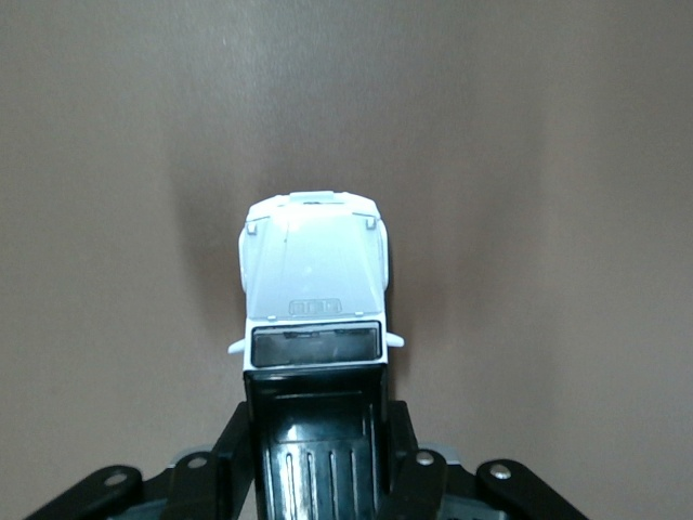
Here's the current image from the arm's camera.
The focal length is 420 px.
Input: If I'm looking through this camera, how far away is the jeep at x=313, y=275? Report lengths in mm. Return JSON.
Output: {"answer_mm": 142}
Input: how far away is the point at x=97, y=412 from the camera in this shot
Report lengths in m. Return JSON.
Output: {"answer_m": 0.176}
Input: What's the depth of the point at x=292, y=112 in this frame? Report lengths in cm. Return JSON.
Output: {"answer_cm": 15.9}
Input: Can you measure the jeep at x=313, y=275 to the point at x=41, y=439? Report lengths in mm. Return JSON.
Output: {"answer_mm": 142}
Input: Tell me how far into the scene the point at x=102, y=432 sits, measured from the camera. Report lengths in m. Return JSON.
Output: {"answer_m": 0.177}
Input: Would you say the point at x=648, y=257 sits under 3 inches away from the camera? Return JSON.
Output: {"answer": false}
